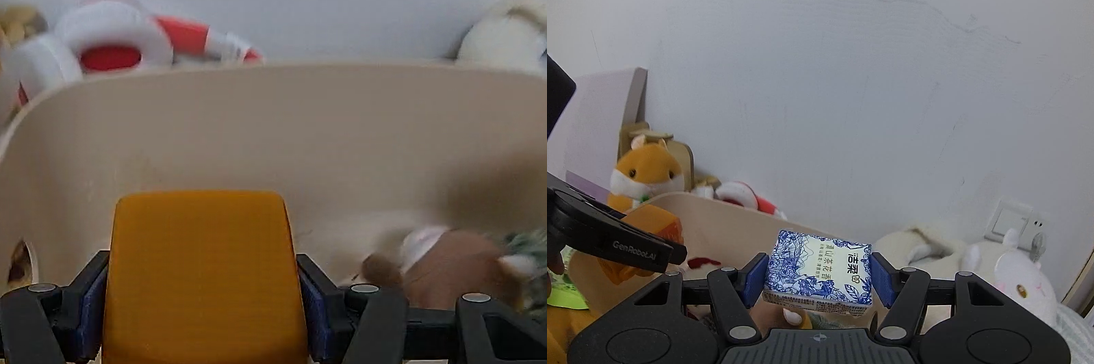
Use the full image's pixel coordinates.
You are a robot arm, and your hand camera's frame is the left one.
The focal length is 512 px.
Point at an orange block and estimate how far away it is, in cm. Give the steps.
Position in the image: (203, 291)
Edges: (106, 299), (301, 296)
Span in pixels = √((301 - 106)² + (299 - 296)²) = 195 px
Actual span ≈ 4.4 cm
Distance from the camera = focal length · actual span / span in pixels = 512 · 4.4 / 195 = 11.6 cm
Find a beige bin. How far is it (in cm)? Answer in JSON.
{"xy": [275, 106], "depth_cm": 24.5}
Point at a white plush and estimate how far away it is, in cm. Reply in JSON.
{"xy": [542, 38], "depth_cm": 34.9}
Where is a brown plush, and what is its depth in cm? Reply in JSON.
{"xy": [453, 263], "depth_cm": 20.2}
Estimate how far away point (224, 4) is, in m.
0.401
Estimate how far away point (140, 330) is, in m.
0.105
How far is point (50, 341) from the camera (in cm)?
7.9
